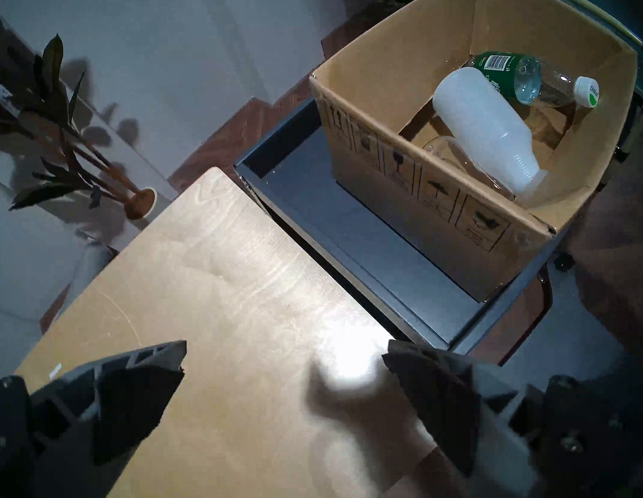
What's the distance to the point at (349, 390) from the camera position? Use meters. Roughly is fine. 0.36 m.
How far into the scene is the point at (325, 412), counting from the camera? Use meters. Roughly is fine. 0.35 m.
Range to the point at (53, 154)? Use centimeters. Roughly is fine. 110 cm.
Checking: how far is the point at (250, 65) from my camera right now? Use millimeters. 1713 mm.
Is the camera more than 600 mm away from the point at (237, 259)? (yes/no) No.
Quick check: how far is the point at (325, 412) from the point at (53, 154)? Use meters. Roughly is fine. 1.59 m.
